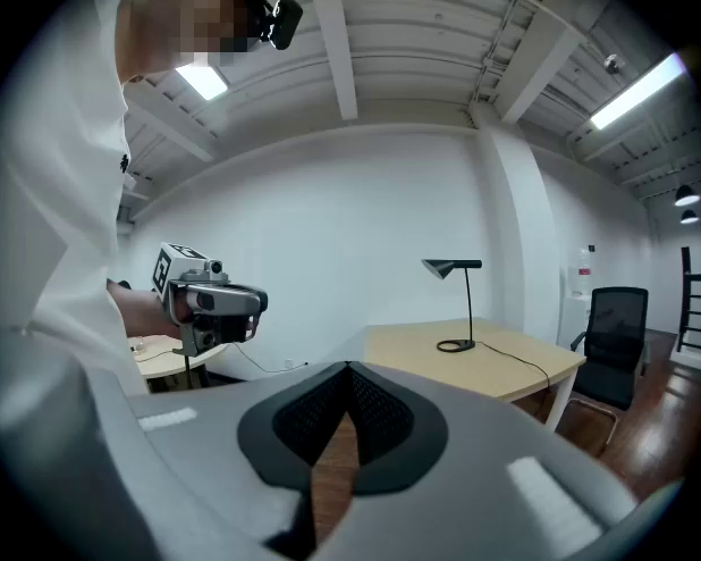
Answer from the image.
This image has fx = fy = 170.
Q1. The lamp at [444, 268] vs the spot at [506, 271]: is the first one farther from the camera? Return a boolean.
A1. False

